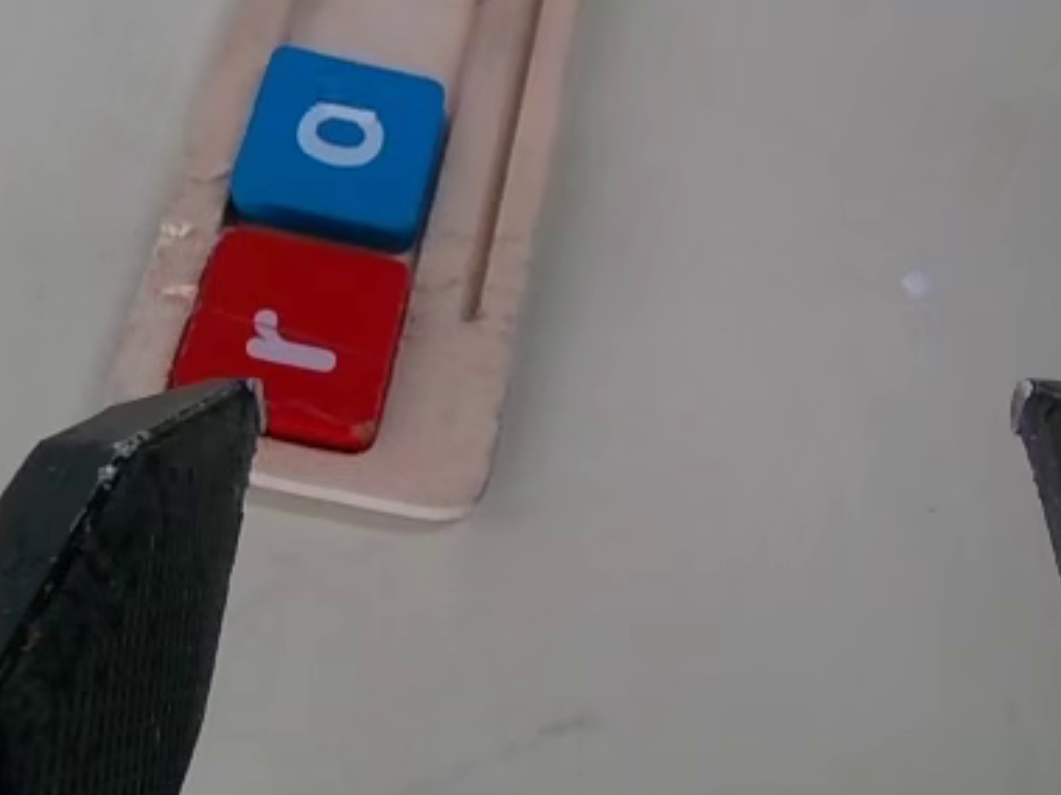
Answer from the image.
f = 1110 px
Query: Can you estimate how wide the blue block actually is? Answer in a sentence.
Result: The true width of the blue block is 3.0 cm.
